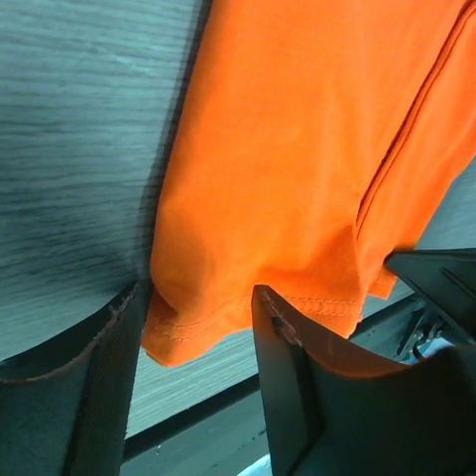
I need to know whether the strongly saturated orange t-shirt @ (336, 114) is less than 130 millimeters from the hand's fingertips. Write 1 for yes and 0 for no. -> 1
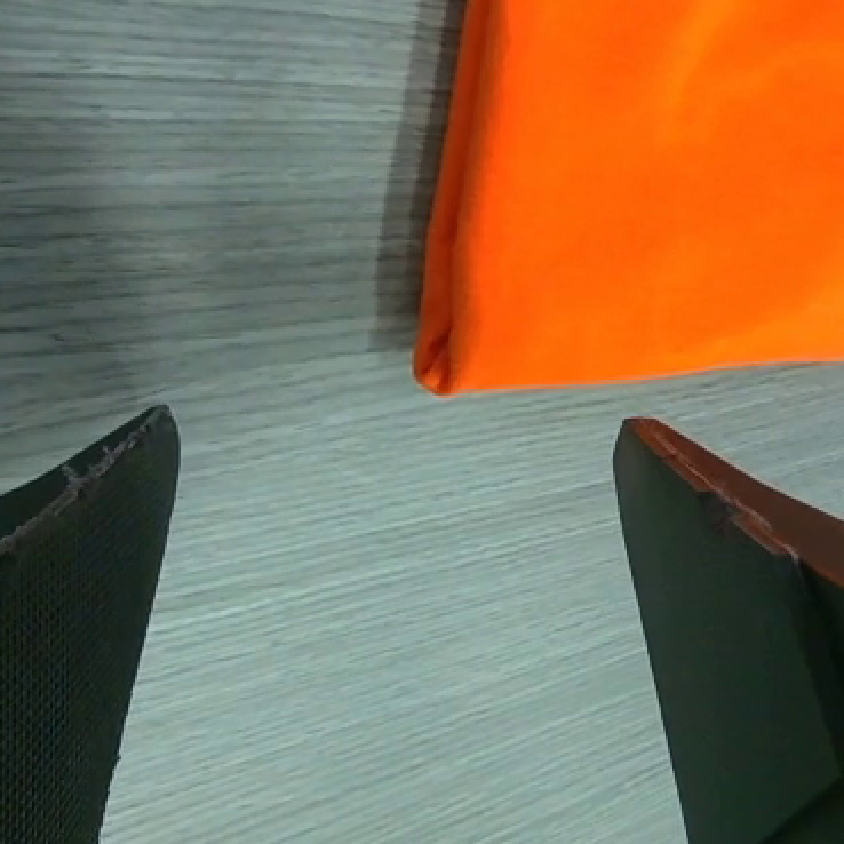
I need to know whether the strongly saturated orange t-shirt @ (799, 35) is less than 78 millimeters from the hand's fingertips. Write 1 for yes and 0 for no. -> 0
